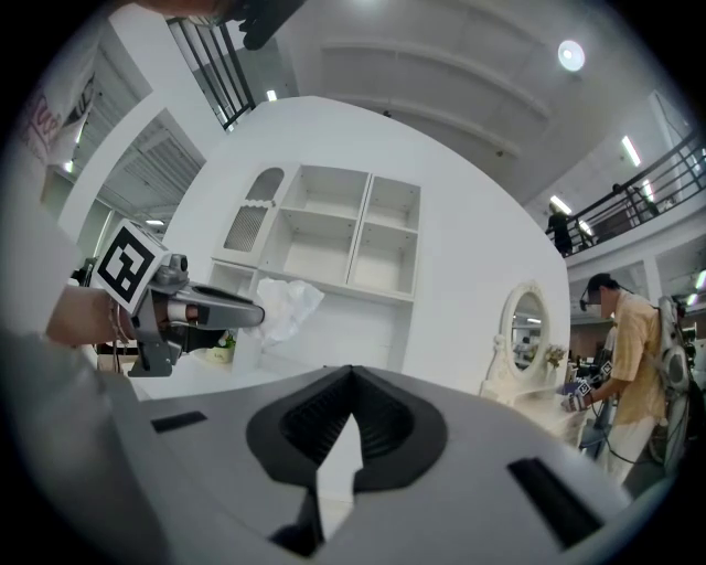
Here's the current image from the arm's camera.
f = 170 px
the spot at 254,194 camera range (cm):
75
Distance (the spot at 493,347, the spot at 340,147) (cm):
184
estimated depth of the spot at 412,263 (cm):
73
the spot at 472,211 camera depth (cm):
105
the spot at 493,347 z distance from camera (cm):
85
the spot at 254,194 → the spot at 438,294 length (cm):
117
